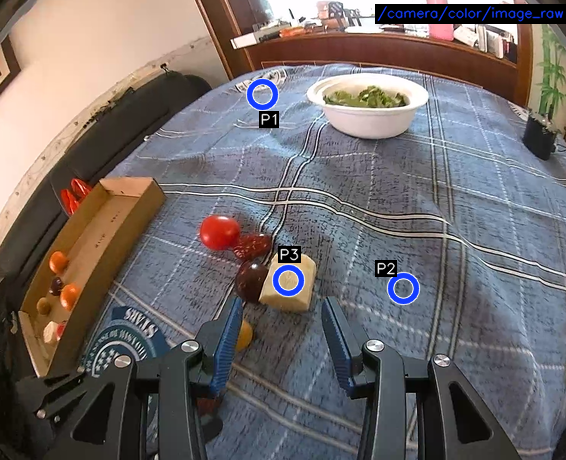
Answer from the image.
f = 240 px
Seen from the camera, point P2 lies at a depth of 14.1 centimeters.
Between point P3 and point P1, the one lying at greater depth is point P1.
